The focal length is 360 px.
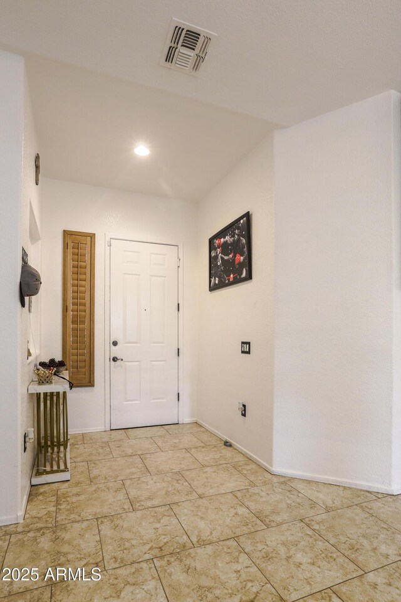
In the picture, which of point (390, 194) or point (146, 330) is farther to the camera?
point (146, 330)

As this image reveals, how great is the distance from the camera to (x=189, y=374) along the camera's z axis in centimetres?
443

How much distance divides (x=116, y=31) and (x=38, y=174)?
150 centimetres

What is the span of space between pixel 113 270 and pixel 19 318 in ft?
6.58

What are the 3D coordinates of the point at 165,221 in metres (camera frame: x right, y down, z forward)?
(-0.44, -0.97, 4.40)

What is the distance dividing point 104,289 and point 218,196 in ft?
5.40

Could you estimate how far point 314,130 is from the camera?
110 inches

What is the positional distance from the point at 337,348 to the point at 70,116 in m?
2.68

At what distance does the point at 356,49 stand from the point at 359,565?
2821mm

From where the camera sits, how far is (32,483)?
2.58 m

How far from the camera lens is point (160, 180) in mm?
3910

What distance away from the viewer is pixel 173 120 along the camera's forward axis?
2.81 metres

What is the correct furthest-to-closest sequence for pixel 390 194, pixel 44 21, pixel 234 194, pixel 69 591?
pixel 234 194
pixel 390 194
pixel 44 21
pixel 69 591

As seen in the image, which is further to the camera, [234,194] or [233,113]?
[234,194]

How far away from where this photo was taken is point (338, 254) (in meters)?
2.67

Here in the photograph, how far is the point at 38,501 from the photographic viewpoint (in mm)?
2344

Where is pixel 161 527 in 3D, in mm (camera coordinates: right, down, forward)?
(-222, 1307, 2064)

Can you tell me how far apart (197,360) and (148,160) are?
2381mm

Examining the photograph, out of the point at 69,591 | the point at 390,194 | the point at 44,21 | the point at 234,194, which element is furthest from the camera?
the point at 234,194

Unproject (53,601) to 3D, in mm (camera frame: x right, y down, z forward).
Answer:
(-622, 1272, 1515)

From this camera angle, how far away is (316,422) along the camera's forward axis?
272cm

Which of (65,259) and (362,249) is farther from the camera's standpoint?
(65,259)

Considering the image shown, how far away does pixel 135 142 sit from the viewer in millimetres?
3148
